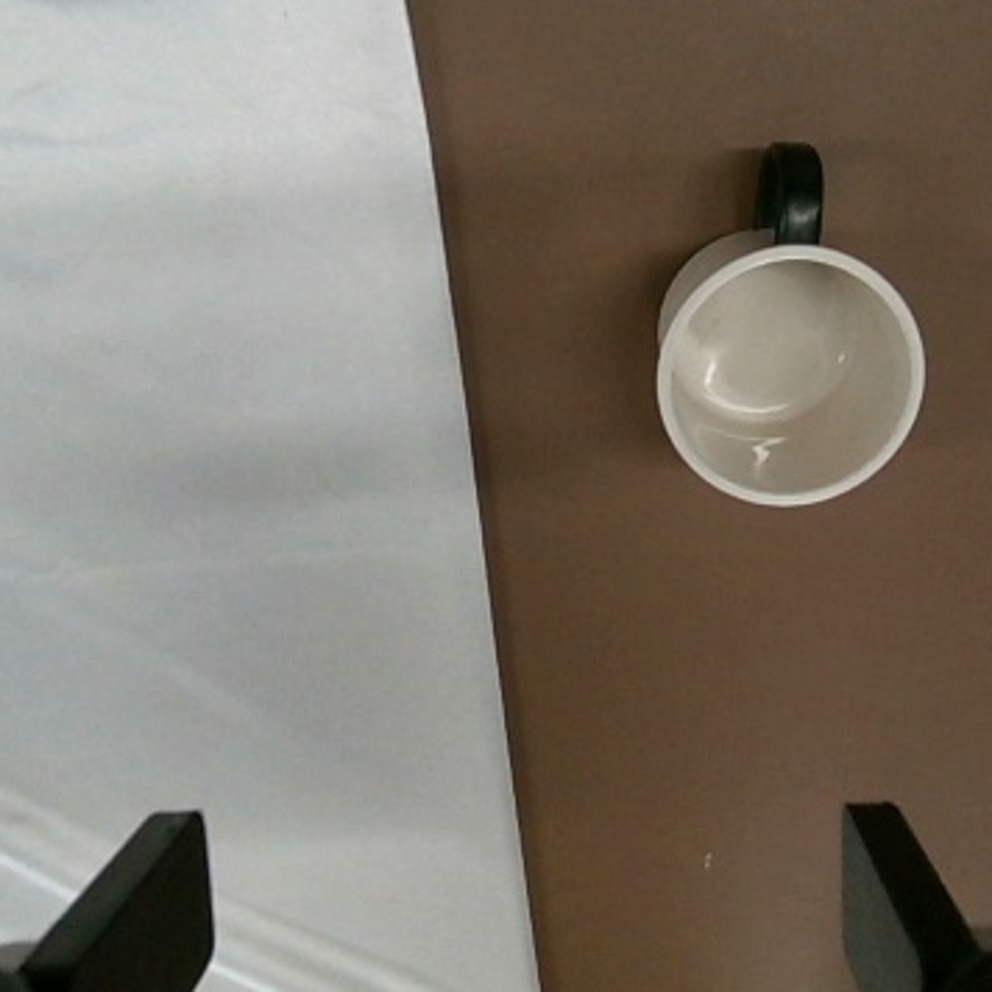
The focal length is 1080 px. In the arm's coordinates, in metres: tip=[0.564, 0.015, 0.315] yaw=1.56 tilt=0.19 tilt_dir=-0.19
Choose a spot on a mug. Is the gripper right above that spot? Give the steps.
Mug: at (789, 369)
Spot straight below the gripper: (591, 353)
Gap right in the picture ≈ 0.085 m
Gap up in the picture ≈ -0.007 m
Picture right, in the arm's axes = (cos(yaw), sin(yaw)) = (cos(1.56), sin(1.56)) = (0.011, 1.000)
Picture up, in the arm's axes = (-sin(yaw), cos(yaw)) = (-1.000, 0.011)
Move = gap right × picture right + gap up × picture up = 0.085 × (0.011, 1.000) + (-0.007) × (-1.000, 0.011) = (0.008, 0.085) m
Target = tip + move = (0.564, 0.015) + (0.008, 0.085) = (0.572, 0.100) m
Distance to move = √(0.008² + 0.085²) = 0.085 m
Lined up (within 0.02 m)? 0.085 ≥ 0.02, so no
